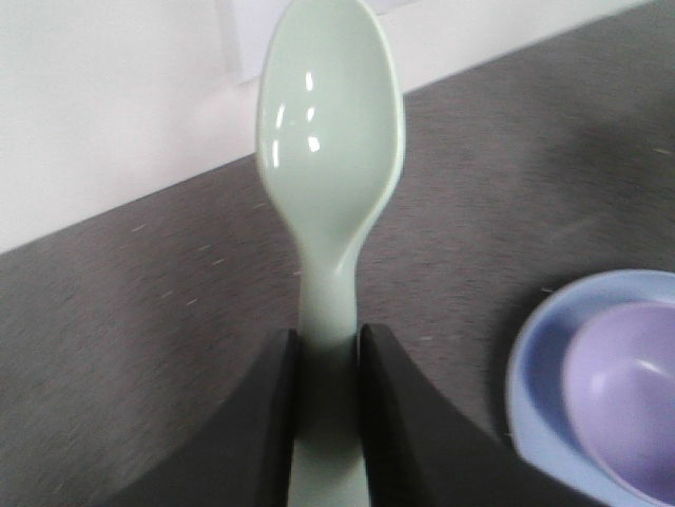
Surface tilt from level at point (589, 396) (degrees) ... 5 degrees
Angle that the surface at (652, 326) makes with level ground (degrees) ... 64 degrees
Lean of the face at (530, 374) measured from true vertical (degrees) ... 63 degrees
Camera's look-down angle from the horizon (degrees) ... 61 degrees
